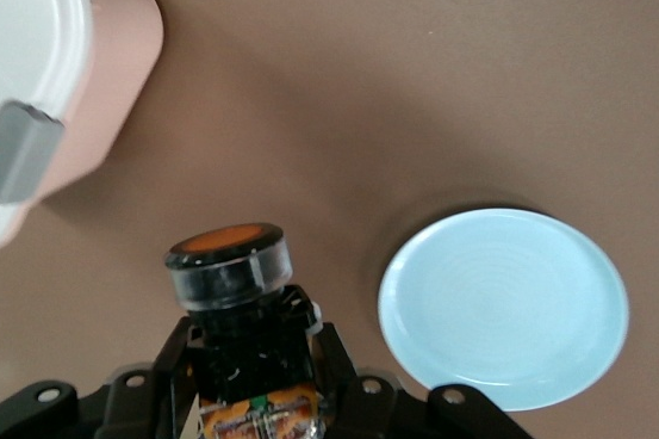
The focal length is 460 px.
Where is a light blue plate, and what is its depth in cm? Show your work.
Location: (502, 302)
Endpoints: (386, 272), (623, 341)
Size in the image = √((623 - 386)² + (341 - 272)²) = 247 px
Physical size ≈ 18.4 cm
Distance = focal length · physical size / size in the image = 460 · 18.4 / 247 = 34.3 cm
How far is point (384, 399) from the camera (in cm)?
11.1
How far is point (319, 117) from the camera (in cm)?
37.9
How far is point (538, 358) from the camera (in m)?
0.382
